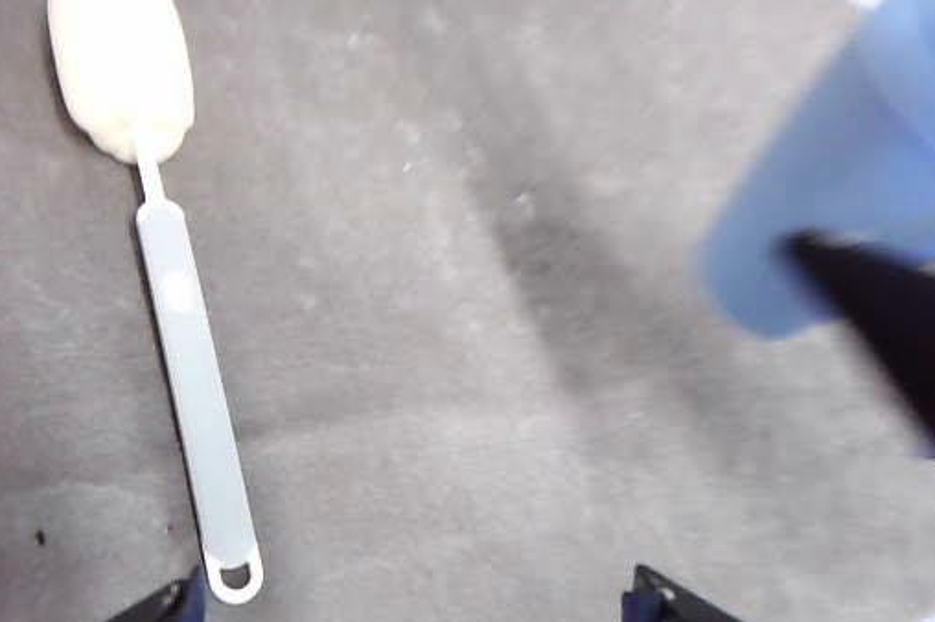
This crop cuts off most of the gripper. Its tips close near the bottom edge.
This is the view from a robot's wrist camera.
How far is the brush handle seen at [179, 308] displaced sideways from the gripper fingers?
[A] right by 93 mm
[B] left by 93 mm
B
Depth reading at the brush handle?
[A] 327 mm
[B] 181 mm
A
